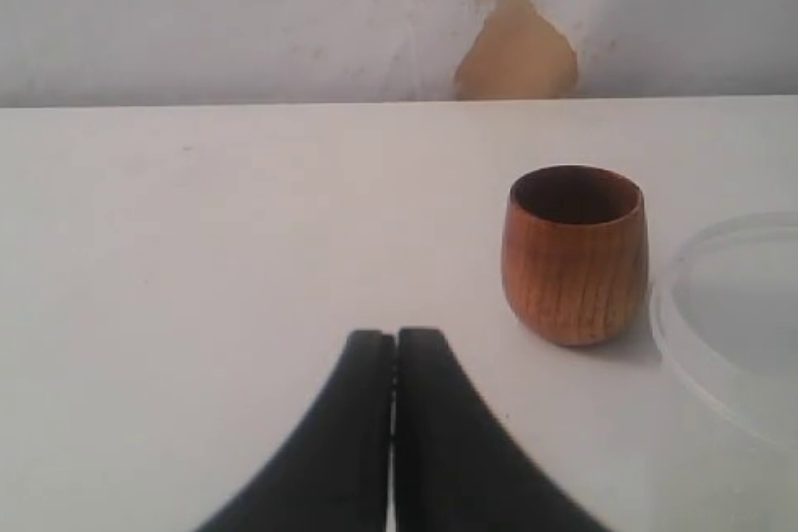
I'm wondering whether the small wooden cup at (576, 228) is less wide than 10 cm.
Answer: Yes.
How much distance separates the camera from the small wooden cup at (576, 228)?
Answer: About 377 mm.
